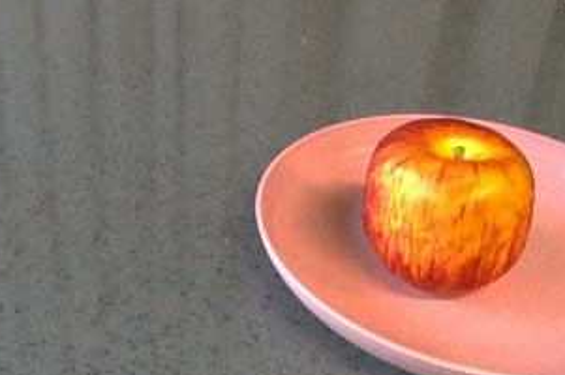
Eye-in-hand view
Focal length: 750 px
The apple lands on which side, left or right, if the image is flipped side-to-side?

left

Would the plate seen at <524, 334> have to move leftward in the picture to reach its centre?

yes

